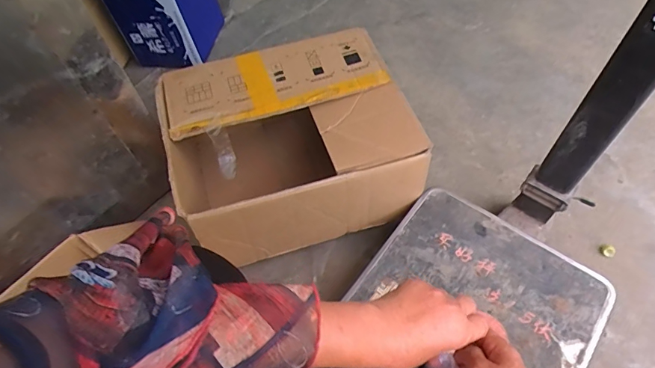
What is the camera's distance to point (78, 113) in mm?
572

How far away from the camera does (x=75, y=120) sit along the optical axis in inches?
22.58

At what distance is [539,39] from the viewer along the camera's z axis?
1030 millimetres

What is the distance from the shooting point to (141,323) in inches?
9.49

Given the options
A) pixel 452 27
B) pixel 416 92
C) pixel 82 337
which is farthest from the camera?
pixel 452 27

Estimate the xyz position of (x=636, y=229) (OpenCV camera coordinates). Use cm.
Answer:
(56.3, 8.2, 75.9)

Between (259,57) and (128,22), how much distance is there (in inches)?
12.72

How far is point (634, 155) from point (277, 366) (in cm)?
86.8

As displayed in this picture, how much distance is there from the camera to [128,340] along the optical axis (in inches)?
9.12

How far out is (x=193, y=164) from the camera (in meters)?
0.762

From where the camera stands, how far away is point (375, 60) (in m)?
0.728

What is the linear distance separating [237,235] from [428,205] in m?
0.313

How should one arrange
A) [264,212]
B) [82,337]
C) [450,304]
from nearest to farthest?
[82,337], [450,304], [264,212]

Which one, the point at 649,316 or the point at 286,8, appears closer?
the point at 649,316

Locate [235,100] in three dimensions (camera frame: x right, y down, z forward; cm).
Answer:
(-15.1, -13.7, 68.6)

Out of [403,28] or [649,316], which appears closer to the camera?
[649,316]

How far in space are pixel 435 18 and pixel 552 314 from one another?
0.773m

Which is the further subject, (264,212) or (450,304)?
(264,212)

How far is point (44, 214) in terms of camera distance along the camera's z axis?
655 mm

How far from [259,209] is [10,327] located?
0.394 m

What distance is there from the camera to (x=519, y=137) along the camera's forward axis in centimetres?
87.6

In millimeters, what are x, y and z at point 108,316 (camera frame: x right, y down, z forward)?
(-122, 74, 233)

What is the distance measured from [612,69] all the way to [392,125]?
29.2 centimetres
